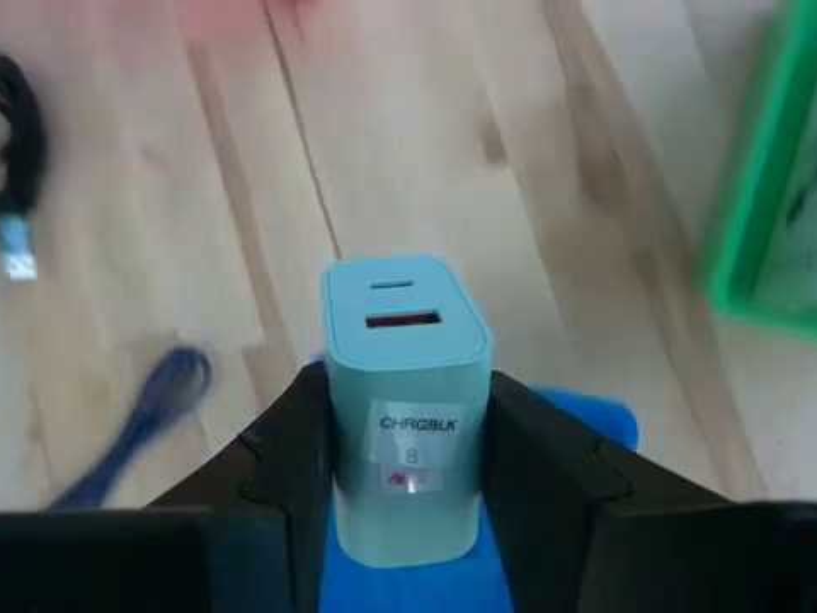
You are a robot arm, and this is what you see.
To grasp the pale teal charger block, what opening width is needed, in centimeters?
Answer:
2.3 cm
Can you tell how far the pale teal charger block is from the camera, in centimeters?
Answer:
8.1 cm
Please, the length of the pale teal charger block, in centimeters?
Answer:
5.7 cm
